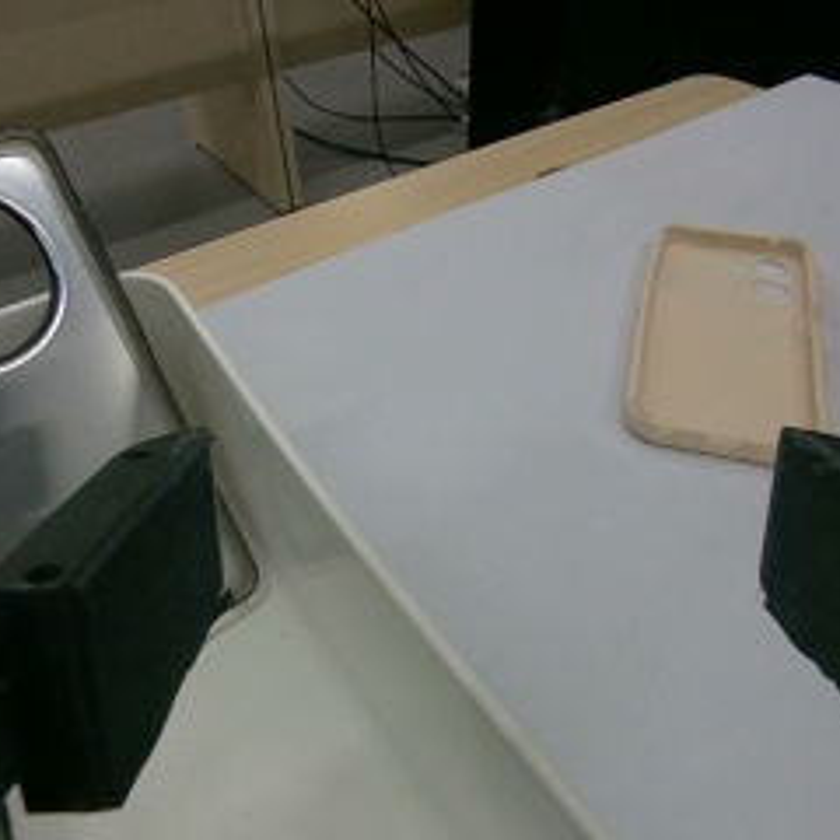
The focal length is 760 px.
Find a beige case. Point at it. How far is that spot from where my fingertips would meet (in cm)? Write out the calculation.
Where the fingertips would meet: pixel (498, 471), depth ≈ 11.4 cm
Beige case: pixel (726, 358), depth ≈ 36.0 cm
Ahead = object depth − fingertip depth = 36.0 − 11.4 = 24.6 cm
Right of the fingertips ≈ 12.9 cm
Down from the fingertips ≈ -3.7 cm
Total distance = √(ahead² + right² + down²) = √(24.6² + 12.9² + (-3.7)²) = 28.0 cm
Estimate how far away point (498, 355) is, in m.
0.367
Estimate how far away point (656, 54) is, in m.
1.346
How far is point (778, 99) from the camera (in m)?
0.575
